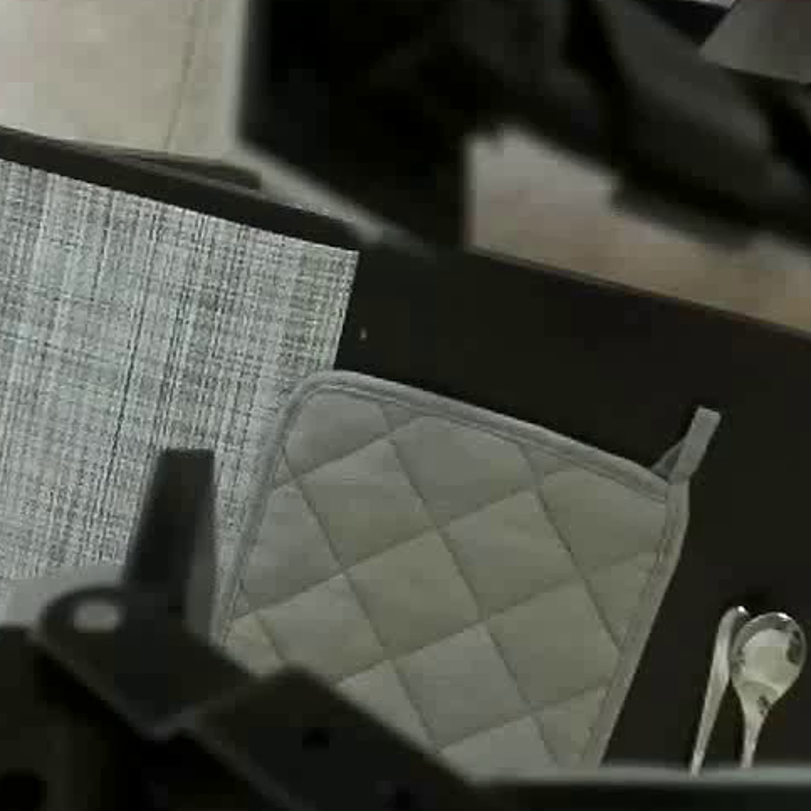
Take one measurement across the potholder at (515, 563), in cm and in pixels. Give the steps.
True size ~ 20.7 cm
Opposite edges: (262, 472), (655, 614)
Size in pixels = sqrt((655 - 262)**2 + (614 - 472)**2) = 418 px
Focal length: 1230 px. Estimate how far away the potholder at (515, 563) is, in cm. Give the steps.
Distance = focal length * true size / size in pixels = 1230 * 20.7 / 418 = 60.9 cm
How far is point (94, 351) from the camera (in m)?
0.650
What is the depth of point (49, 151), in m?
0.647
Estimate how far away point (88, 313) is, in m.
0.649
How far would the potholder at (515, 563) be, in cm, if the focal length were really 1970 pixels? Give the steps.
Distance = focal length * true size / size in pixels = 1970 * 20.7 / 418 = 97.6 cm
